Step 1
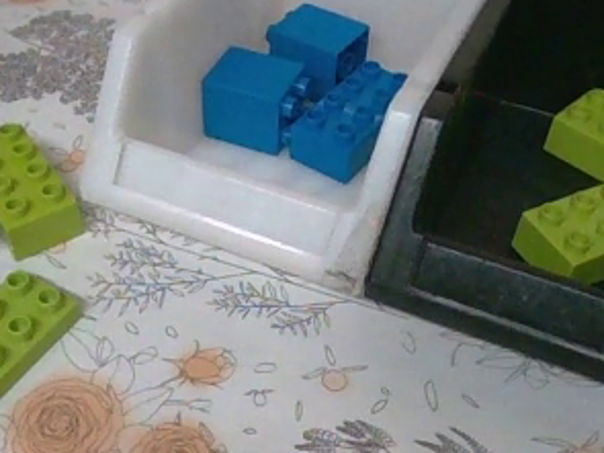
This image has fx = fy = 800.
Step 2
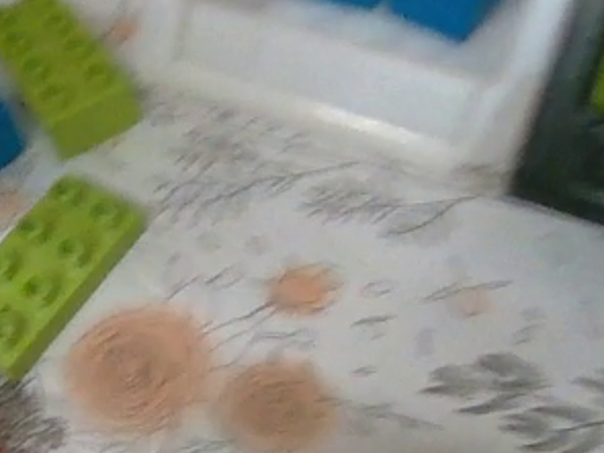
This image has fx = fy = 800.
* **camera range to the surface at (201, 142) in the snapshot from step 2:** 27 centimeters
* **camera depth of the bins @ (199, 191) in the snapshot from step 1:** 30 centimeters
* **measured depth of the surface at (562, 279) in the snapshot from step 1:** 27 centimeters
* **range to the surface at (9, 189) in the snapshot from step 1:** 33 centimeters
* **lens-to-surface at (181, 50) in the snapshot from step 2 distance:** 25 centimeters
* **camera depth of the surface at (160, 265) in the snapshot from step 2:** 25 centimeters
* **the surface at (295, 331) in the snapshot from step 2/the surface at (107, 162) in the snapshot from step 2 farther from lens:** the surface at (107, 162) in the snapshot from step 2
